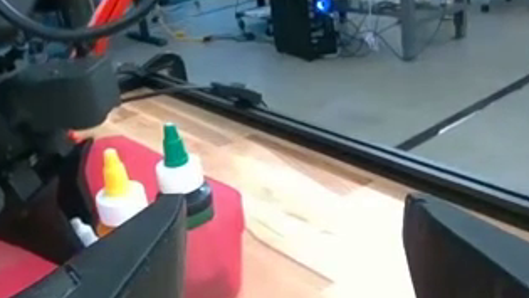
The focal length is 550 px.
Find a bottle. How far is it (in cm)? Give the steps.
Position in the image: (180, 174)
Edge pixels: (164, 135), (199, 225)
Apparent span = √((199 − 164)² + (225 − 135)²) = 97 px
Real span ≈ 5.6 cm
Distance from the camera = focal length × real span ÷ apparent span = 550 × 5.6 ÷ 97 = 31.8 cm
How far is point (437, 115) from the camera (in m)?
2.506
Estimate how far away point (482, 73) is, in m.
2.939
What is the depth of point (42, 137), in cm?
33.4
